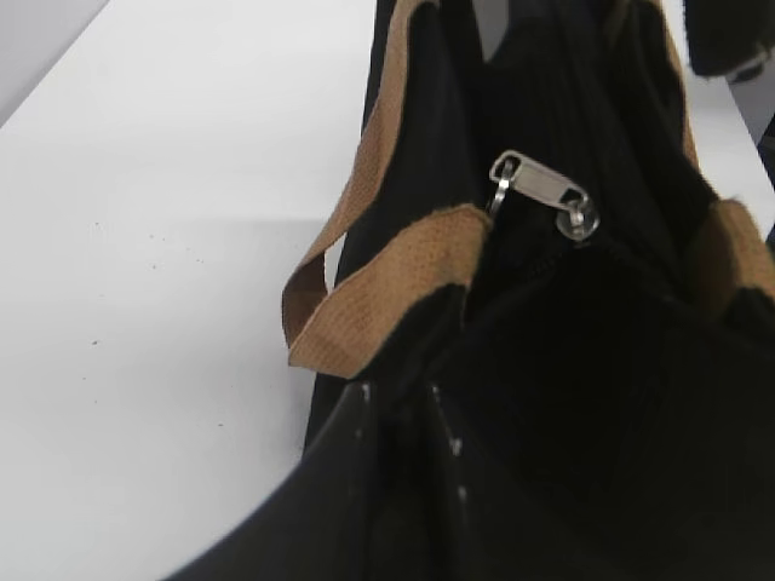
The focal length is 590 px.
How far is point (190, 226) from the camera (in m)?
0.414
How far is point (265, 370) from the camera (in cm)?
33.0
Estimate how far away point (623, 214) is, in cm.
13.2
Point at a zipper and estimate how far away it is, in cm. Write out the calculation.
Location: (515, 172)
Edge pixels: (493, 182), (596, 210)
Apparent span = √((596 − 493)² + (210 − 182)²) = 107 px
Actual span ≈ 2.5 cm
Distance from the camera = focal length × actual span / apparent span = 590 × 2.5 / 107 = 13.8 cm
